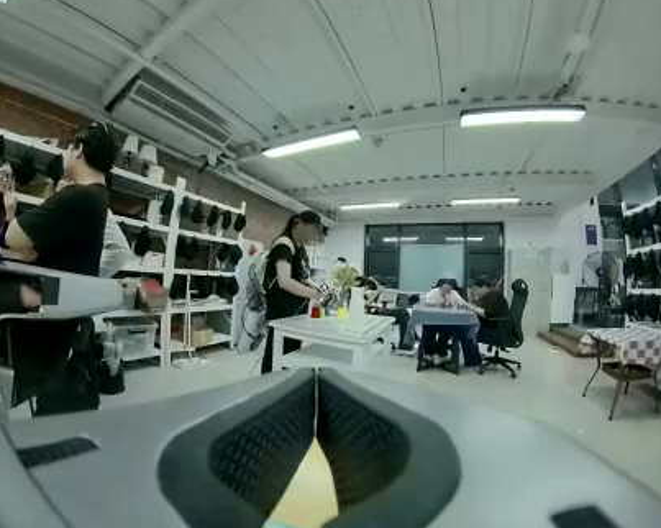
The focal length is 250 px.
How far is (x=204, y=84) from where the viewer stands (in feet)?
6.630

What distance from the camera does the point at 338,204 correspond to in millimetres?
5269

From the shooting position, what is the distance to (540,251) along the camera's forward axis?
4411 mm

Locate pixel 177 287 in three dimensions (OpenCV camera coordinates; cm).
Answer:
(-163.5, 27.5, 240.1)

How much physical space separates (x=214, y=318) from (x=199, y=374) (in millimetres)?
1144

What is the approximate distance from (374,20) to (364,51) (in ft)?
1.061

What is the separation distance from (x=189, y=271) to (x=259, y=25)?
8.161 ft

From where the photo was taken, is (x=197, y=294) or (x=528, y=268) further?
(x=528, y=268)

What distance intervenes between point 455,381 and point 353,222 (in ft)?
12.964

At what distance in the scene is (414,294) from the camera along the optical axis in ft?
17.196

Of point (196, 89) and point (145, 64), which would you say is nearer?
point (145, 64)

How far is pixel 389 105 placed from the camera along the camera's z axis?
7.817ft

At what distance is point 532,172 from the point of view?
3423mm

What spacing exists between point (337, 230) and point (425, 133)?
322.1 cm

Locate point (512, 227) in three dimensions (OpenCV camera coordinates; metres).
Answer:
(4.011, -0.757, 4.774)

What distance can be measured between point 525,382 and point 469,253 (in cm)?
328.2

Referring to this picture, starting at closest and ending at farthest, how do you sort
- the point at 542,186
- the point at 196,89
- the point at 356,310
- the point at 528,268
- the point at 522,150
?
the point at 356,310 → the point at 196,89 → the point at 522,150 → the point at 542,186 → the point at 528,268

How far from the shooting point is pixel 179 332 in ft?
8.515

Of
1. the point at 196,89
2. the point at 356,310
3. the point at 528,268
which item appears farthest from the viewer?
the point at 528,268

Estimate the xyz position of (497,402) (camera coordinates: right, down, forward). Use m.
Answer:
(1.548, 1.294, 1.922)

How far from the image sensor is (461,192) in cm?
431.9

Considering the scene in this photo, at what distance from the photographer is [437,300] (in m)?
3.226

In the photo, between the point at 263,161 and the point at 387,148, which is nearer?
the point at 387,148
